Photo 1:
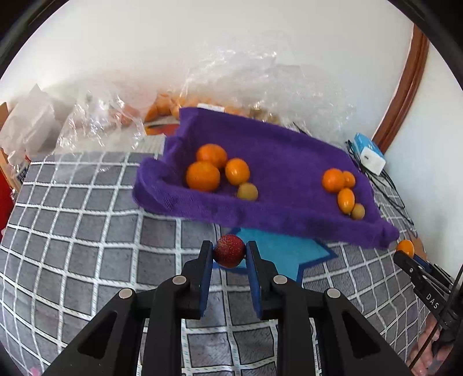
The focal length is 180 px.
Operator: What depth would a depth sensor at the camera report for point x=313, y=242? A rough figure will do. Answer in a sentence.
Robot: In this image, the depth of point x=313, y=242 is roughly 0.20 meters.
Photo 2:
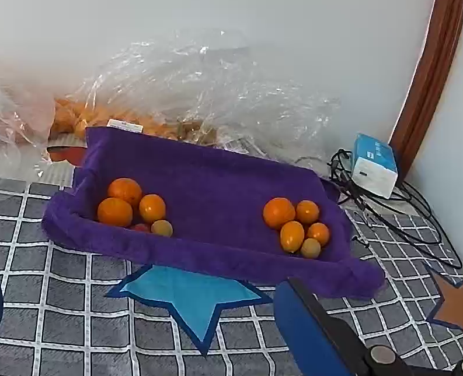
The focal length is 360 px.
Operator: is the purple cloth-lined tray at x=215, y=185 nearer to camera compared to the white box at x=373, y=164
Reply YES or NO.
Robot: YES.
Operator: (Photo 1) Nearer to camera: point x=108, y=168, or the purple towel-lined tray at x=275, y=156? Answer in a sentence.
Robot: Of the two, point x=108, y=168 and the purple towel-lined tray at x=275, y=156, the one nearest the camera is point x=108, y=168.
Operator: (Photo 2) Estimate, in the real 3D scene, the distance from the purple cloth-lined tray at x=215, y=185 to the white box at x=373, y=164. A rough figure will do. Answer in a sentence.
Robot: In the real scene, the purple cloth-lined tray at x=215, y=185 and the white box at x=373, y=164 are separated by 0.32 meters, point to point.
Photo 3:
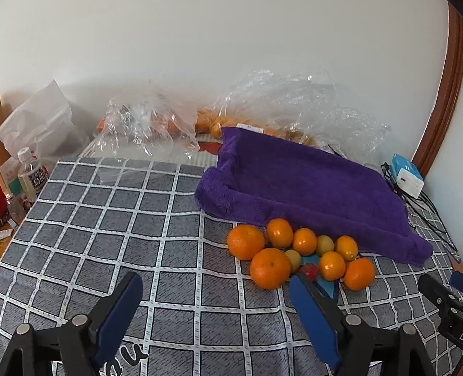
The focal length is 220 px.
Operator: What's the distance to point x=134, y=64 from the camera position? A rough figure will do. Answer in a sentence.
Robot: Point x=134, y=64 sits 0.44 meters from the camera.
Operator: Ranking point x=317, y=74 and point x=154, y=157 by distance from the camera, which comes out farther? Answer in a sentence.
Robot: Of point x=317, y=74 and point x=154, y=157, the more distant from the viewpoint is point x=317, y=74.
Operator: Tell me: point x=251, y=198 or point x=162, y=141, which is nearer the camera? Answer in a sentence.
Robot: Checking point x=251, y=198 against point x=162, y=141, the one with less depth is point x=251, y=198.
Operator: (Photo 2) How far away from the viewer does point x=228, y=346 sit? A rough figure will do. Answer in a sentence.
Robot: Point x=228, y=346 sits 0.32 meters from the camera.
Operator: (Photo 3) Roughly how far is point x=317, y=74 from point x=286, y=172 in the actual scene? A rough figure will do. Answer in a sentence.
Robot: In the real scene, point x=317, y=74 and point x=286, y=172 are separated by 0.30 meters, point to point.
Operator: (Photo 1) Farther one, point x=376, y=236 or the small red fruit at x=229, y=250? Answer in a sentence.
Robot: Out of point x=376, y=236 and the small red fruit at x=229, y=250, the one further from the camera is point x=376, y=236.
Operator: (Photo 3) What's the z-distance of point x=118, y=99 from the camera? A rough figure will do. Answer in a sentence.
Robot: The distance from the camera to point x=118, y=99 comes out to 0.36 meters.
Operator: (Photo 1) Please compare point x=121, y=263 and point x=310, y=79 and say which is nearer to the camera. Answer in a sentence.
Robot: Between point x=121, y=263 and point x=310, y=79, the lens is nearest to point x=121, y=263.
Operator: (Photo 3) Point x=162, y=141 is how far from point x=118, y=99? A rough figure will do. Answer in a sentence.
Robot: The actual distance between point x=118, y=99 and point x=162, y=141 is close to 0.15 meters.
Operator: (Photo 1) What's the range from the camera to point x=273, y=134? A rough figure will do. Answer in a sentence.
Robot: The picture puts point x=273, y=134 at a depth of 0.32 meters.
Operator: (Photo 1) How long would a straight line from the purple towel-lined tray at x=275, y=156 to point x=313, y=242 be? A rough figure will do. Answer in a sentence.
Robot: The estimated distance from point x=313, y=242 to the purple towel-lined tray at x=275, y=156 is 0.16 meters.
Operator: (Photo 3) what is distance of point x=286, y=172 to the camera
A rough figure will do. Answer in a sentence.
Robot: The z-distance from the camera to point x=286, y=172 is 0.38 meters.
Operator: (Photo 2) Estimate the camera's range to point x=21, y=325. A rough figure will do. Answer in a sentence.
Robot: Along the camera's viewing axis, point x=21, y=325 is 0.26 meters out.
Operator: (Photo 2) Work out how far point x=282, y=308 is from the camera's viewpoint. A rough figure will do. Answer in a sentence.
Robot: Looking through the camera, point x=282, y=308 is about 0.12 meters away.
